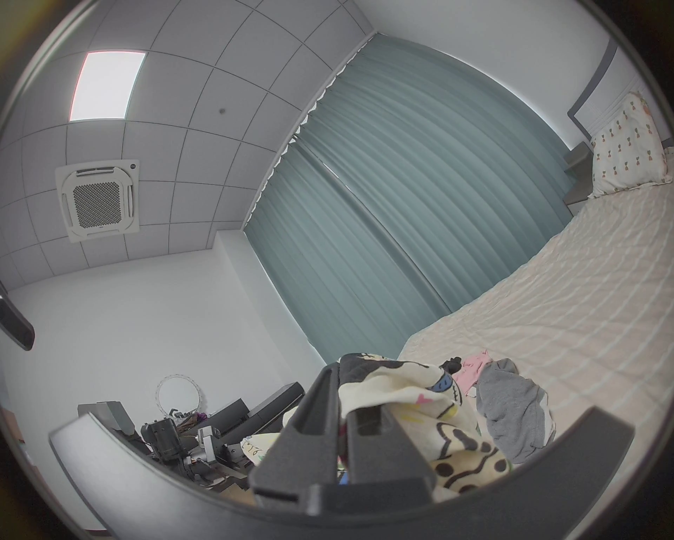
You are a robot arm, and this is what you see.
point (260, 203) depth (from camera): 2.44 m.
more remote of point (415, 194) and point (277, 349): Point (277, 349).
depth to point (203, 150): 1.39 m.
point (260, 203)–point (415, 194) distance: 2.10 m.
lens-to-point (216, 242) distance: 2.47 m.
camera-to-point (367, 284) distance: 1.75 m.
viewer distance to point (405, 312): 1.59 m.
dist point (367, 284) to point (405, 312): 0.45 m.
